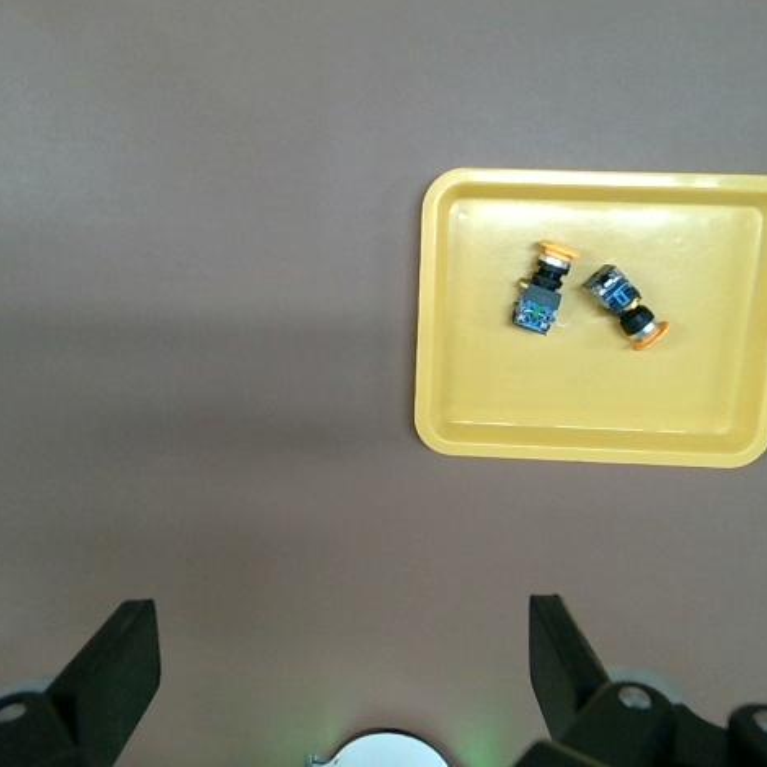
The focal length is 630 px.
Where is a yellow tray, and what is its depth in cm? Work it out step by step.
Position in the image: (705, 243)
Endpoints: (605, 460), (616, 173)
Span in pixels = √((616 - 605)² + (460 - 173)²) = 287 px
Physical span ≈ 26.1 cm
Depth = focal length × physical span / span in pixels = 630 × 26.1 / 287 = 57.3 cm
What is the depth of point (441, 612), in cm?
67.4
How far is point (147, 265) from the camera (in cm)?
61.3
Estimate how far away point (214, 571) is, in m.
0.68
